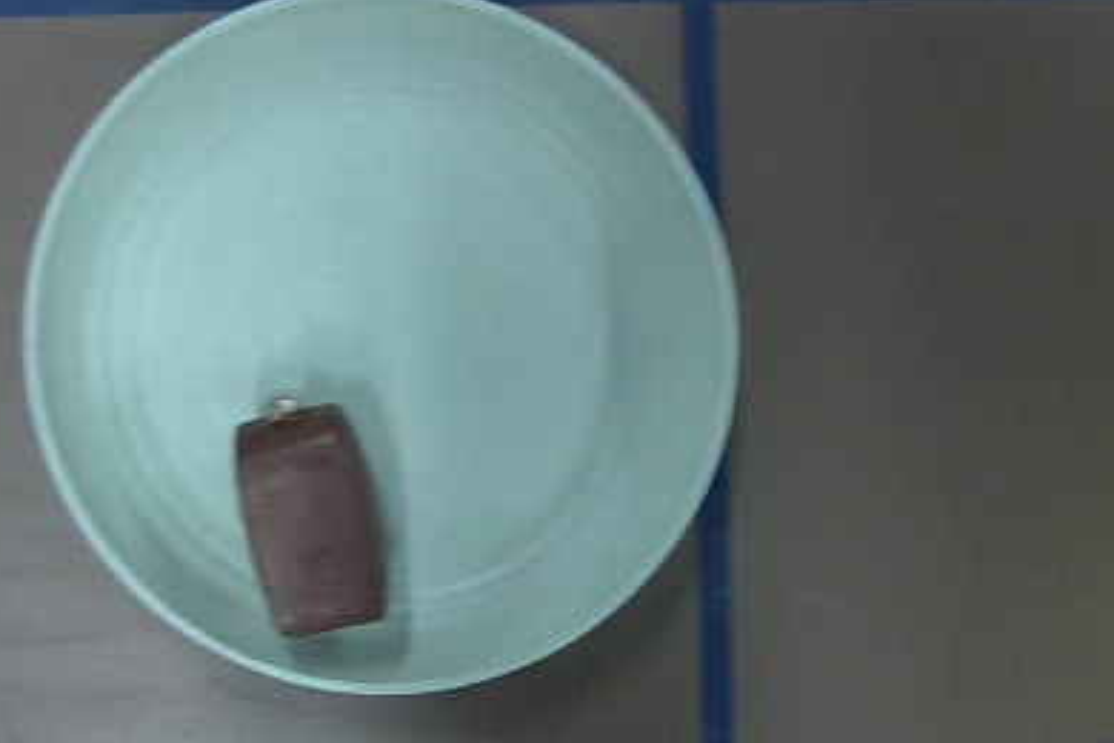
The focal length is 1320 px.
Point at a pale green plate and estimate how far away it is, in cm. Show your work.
Position in the image: (389, 204)
Opposite edges: (27, 338), (735, 338)
Size in pixels = 735 - 27 = 708 px
Physical size ≈ 20.0 cm
Depth = focal length · physical size / size in pixels = 1320 · 20.0 / 708 = 37.3 cm
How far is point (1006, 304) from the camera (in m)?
0.40
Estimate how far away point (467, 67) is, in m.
0.38
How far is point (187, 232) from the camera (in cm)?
39.0
